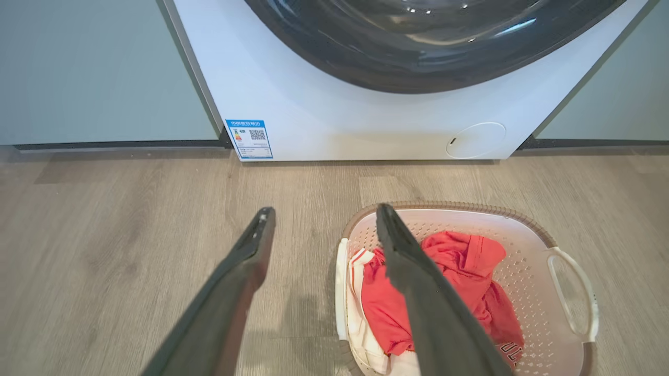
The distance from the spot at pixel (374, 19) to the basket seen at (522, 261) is 39.0 centimetres.
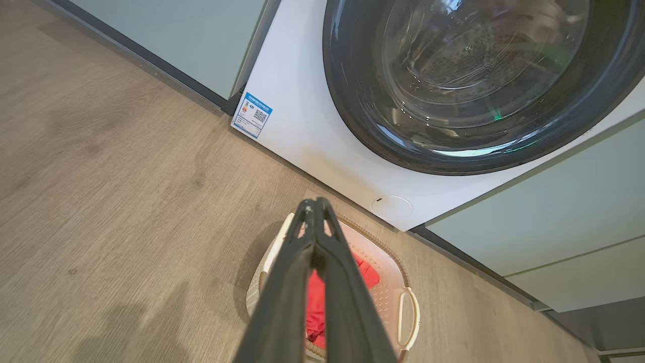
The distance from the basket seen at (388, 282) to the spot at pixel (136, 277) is 46.6 centimetres.
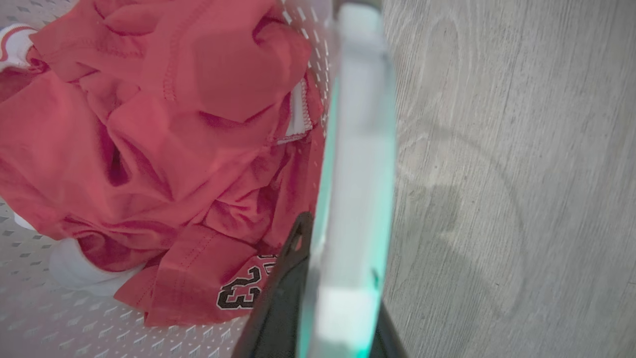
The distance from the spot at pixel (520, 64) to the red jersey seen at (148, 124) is 31.1 centimetres.
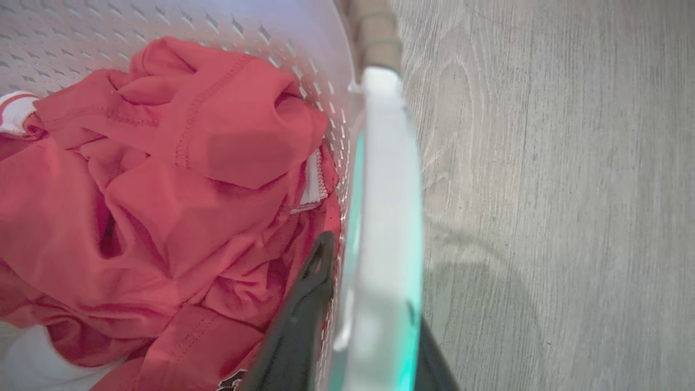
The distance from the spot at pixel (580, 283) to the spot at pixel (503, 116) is 16.0 centimetres.
